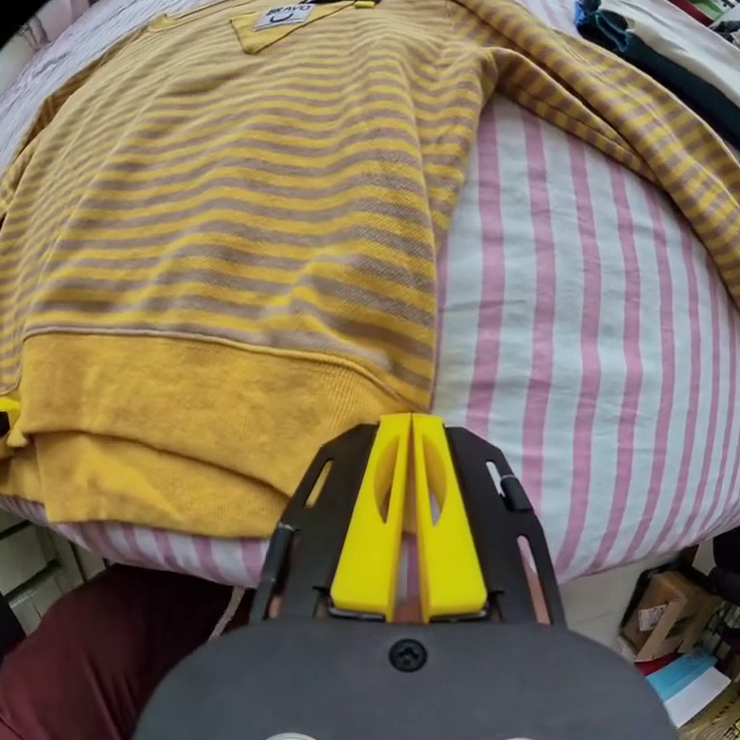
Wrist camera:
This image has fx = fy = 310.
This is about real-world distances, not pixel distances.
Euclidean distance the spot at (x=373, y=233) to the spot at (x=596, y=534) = 22.7 centimetres
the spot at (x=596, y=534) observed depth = 14.5 centimetres
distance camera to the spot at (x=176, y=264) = 16.4 centimetres
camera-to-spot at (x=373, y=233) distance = 15.2 centimetres
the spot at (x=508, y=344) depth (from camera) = 16.0 centimetres
